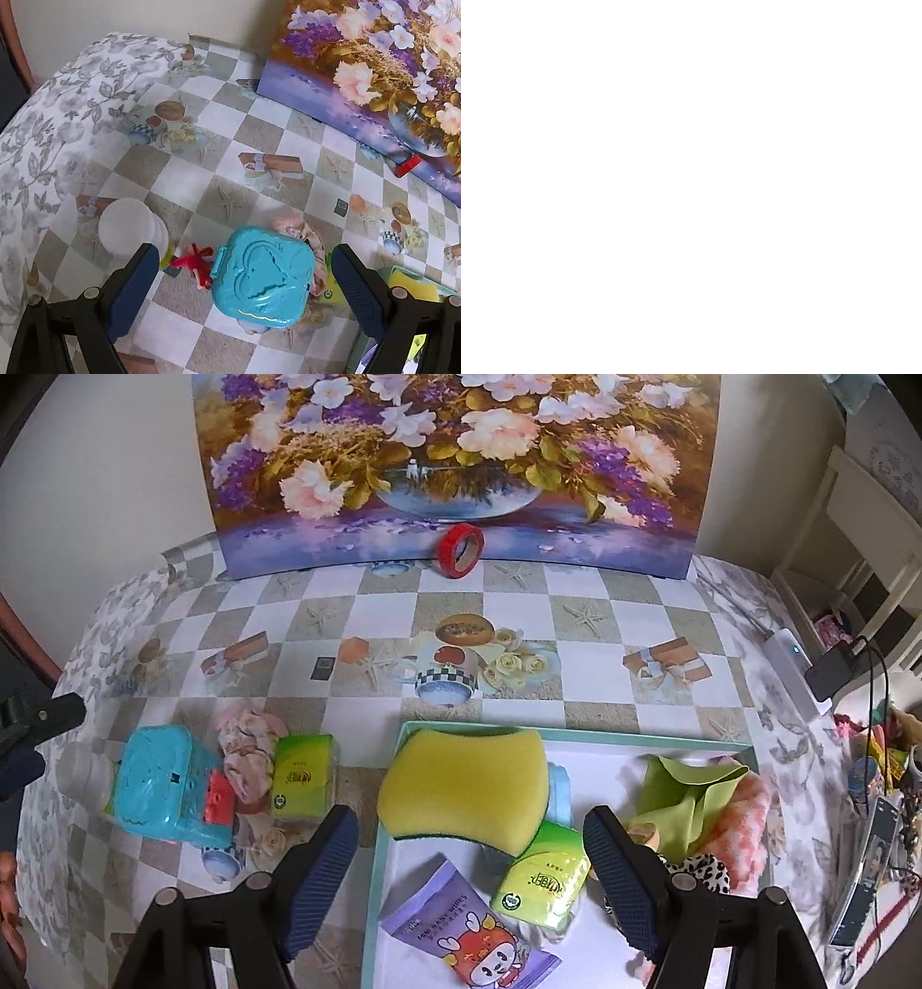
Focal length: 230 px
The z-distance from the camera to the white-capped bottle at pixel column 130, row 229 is 163 mm.
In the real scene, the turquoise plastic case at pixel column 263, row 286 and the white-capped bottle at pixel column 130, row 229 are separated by 115 mm, point to point.
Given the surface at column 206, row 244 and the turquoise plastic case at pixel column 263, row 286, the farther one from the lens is the surface at column 206, row 244.
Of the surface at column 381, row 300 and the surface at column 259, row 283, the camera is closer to the surface at column 381, row 300.
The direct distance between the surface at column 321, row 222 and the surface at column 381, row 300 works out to 239 mm.
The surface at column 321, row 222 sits 291 mm from the camera.
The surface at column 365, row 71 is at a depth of 278 mm.
